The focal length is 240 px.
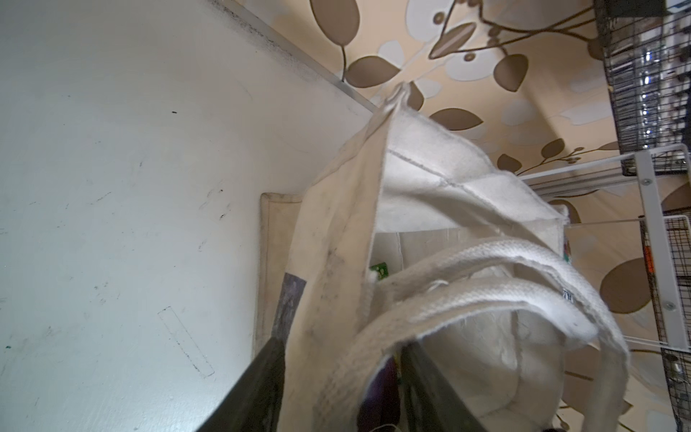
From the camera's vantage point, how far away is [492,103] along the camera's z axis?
1.591 ft

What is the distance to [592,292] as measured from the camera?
0.448ft

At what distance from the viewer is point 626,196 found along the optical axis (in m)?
0.61

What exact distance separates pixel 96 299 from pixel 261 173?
211 millimetres

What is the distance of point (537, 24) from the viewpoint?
1.118 ft

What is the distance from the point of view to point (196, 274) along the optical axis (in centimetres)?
28.2

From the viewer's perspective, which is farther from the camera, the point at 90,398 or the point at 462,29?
the point at 462,29

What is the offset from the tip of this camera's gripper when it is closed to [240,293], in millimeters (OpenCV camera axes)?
(-133, 41, 214)

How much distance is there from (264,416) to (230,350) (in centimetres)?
26.3

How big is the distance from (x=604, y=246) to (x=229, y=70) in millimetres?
920

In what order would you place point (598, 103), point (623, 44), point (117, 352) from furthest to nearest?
point (598, 103)
point (117, 352)
point (623, 44)

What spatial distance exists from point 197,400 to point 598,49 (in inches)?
27.39

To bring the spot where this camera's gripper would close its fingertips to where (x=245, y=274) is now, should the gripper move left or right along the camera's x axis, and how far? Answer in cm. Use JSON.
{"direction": "left", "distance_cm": 12.9}

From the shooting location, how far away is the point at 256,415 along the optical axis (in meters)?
0.07

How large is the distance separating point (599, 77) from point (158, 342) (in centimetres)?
72.2

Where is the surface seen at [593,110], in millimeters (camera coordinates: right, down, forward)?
(482, -192, 465)

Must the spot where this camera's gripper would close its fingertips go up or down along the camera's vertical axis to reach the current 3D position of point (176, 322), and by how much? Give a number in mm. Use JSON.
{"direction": "down", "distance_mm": 58}

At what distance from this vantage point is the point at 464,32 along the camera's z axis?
1.197 feet

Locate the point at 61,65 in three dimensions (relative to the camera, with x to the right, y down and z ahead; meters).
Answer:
(-0.281, -0.139, 0.237)

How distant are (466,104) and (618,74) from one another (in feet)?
0.96

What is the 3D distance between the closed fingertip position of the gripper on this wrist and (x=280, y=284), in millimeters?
257

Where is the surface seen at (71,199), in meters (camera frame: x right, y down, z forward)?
(-0.262, -0.015, 0.230)

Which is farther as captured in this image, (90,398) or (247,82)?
(247,82)

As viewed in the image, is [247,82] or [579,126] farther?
[579,126]

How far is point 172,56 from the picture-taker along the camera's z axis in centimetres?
29.6

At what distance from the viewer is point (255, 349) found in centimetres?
30.7

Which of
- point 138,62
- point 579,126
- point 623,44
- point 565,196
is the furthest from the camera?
point 565,196
